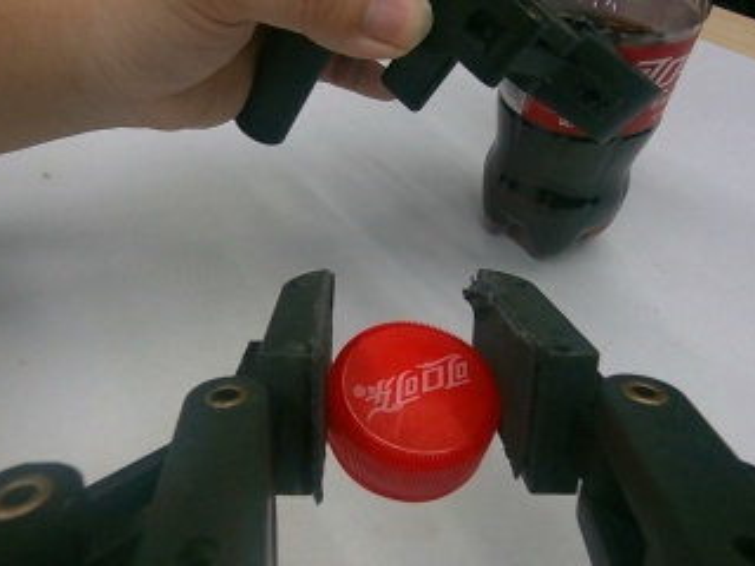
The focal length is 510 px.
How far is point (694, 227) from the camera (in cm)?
24.7
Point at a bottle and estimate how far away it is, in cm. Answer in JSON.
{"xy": [562, 178], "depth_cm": 20.1}
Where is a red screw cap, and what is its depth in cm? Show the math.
Location: (414, 409)
Edges: (414, 324), (414, 501)
Size in the image = 501 − 324 = 177 px
Actual size ≈ 2.9 cm
Depth = focal length × actual size ÷ size in the image = 510 × 2.9 ÷ 177 = 8.4 cm
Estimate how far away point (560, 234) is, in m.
0.22
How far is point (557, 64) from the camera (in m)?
0.15
